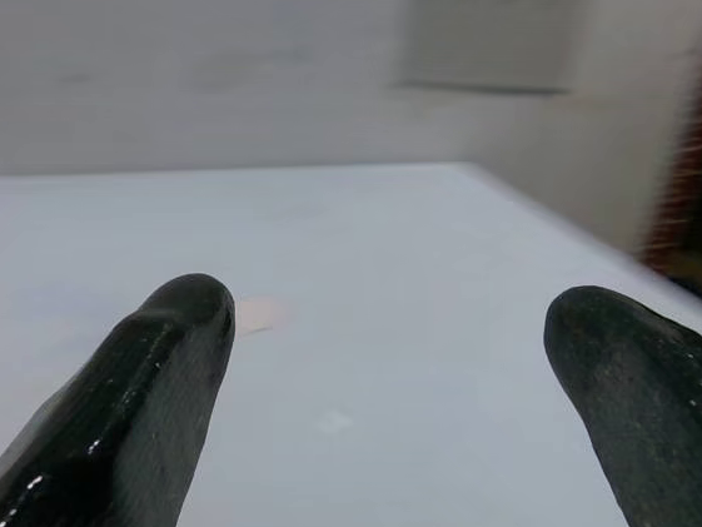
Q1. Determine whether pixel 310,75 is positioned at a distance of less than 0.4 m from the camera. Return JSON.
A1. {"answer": false}

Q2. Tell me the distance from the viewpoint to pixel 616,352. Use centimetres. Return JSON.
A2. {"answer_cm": 8.0}

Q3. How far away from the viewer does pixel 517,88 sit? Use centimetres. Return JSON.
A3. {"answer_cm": 83.6}

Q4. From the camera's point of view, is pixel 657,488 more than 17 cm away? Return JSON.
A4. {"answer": false}

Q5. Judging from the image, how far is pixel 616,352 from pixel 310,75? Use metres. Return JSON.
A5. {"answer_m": 0.786}

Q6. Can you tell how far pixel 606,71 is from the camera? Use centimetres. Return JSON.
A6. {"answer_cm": 85.5}

